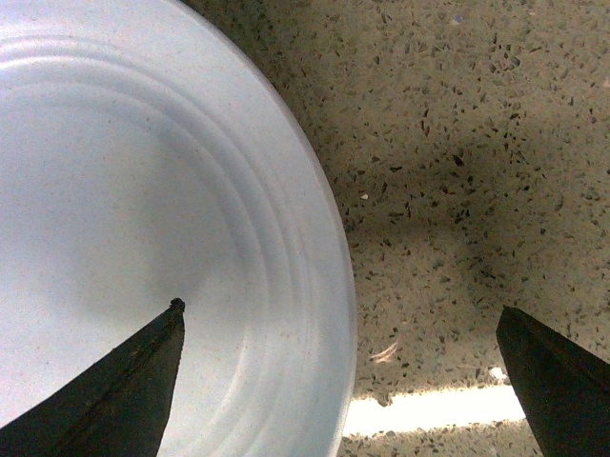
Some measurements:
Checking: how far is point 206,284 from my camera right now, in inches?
approximately 4.9 in

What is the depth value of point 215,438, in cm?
approximately 12.8 cm

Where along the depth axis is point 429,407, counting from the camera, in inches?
approximately 5.0 in

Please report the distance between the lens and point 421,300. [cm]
approximately 12.7 cm

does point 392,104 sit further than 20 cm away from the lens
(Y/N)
N

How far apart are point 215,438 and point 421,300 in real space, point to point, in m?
approximately 0.084 m

